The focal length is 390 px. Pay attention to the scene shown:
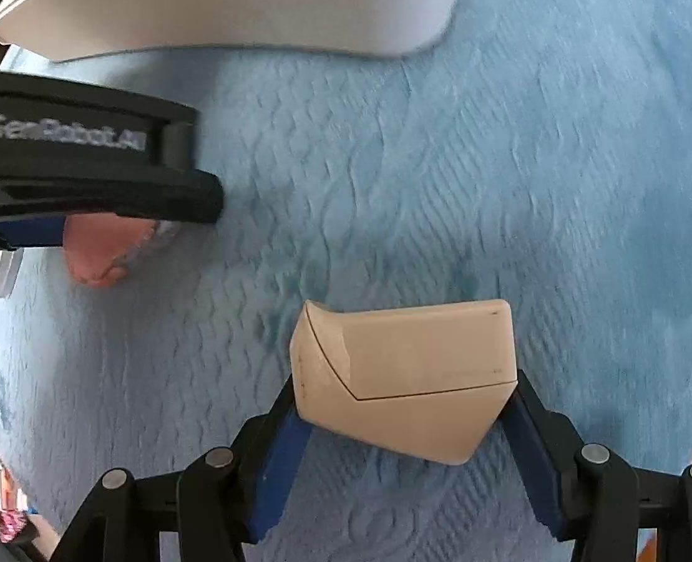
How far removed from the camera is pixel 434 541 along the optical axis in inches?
4.65

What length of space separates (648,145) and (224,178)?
16.5cm

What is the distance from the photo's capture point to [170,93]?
15.9 cm

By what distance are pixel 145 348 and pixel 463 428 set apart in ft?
0.44

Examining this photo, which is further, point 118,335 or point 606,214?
point 118,335

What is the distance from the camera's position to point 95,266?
13.4 centimetres

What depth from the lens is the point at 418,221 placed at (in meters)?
0.12

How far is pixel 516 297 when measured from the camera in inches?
4.56

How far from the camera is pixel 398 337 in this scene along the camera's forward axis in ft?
0.30

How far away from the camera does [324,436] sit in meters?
0.13

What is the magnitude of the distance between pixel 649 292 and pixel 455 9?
13.4 centimetres

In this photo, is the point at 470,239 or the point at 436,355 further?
the point at 470,239

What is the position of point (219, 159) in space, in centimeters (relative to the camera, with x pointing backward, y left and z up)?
(-14.7, 5.3, 4.9)

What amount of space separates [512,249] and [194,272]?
0.12 m

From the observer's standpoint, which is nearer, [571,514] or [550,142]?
[571,514]

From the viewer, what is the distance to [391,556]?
0.401ft

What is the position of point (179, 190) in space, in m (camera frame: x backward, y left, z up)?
(-0.118, 0.056, 0.029)

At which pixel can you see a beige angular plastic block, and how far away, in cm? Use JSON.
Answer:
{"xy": [409, 377], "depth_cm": 9.1}
